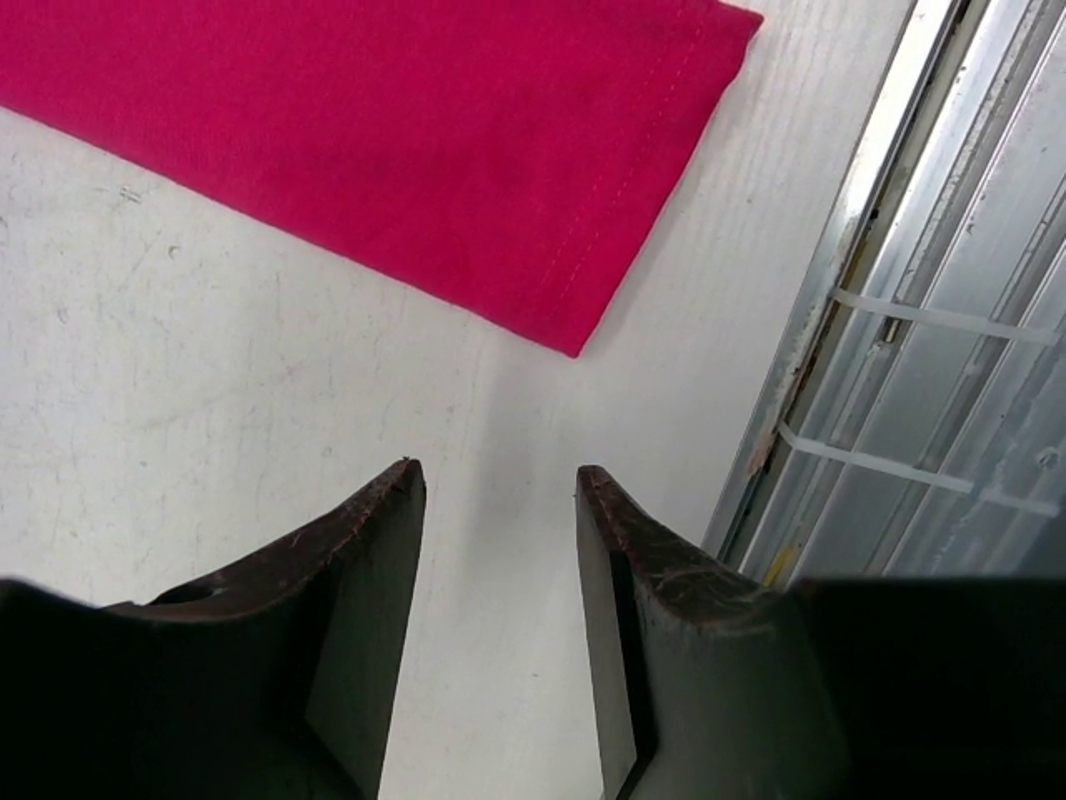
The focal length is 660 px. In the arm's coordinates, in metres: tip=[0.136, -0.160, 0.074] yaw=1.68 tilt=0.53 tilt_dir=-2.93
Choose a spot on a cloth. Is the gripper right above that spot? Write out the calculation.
Cloth: at (490, 150)
Going straight down, the gripper lands at: (518, 387)
Gap right in the picture: about -0.007 m
Gap up in the picture: about 0.071 m
Picture right, in the arm's axes = (cos(yaw), sin(yaw)) = (cos(1.68), sin(1.68)) = (-0.109, 0.994)
Picture up, in the arm's axes = (-sin(yaw), cos(yaw)) = (-0.994, -0.109)
Move = gap right * picture right + gap up * picture up = -0.007 * (-0.109, 0.994) + 0.071 * (-0.994, -0.109) = (-0.070, -0.015) m
Goal = tip + move = (0.136, -0.160) + (-0.070, -0.015) = (0.066, -0.175) m
Length of the move = sqrt((-0.070)^2 + (-0.015)^2) = 0.072 m
Lined up (within 0.02 m)? 0.072 >= 0.02, so no
